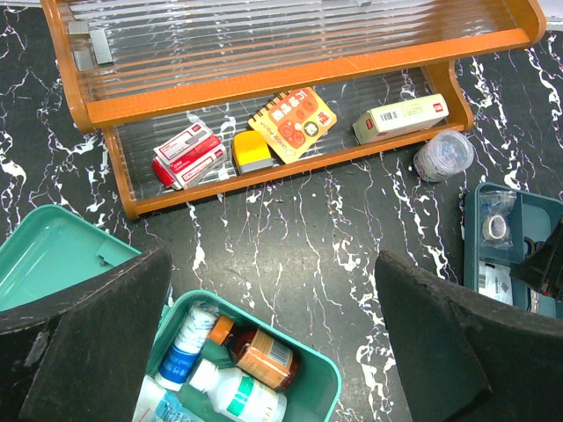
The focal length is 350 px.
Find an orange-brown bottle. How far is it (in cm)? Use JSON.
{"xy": [259, 355], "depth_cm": 35.2}
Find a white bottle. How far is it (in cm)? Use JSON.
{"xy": [239, 396], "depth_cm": 33.9}
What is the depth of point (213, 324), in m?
0.366
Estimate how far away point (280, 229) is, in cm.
44.0
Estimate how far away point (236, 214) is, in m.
0.434
